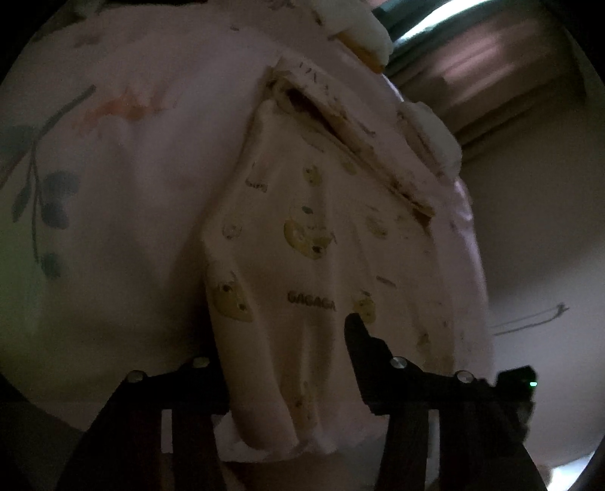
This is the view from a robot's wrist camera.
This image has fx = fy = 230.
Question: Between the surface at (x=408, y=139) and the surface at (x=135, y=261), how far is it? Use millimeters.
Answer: about 712mm

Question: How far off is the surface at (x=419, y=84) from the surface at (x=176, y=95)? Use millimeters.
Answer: about 1533mm

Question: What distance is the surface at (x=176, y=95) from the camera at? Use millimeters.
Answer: about 131mm

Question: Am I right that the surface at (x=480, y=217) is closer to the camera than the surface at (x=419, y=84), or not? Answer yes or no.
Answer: no

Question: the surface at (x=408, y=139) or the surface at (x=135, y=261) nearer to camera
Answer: the surface at (x=135, y=261)

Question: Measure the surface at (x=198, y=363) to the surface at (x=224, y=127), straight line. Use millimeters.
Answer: about 161mm

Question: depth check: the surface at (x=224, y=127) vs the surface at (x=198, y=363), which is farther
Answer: the surface at (x=224, y=127)

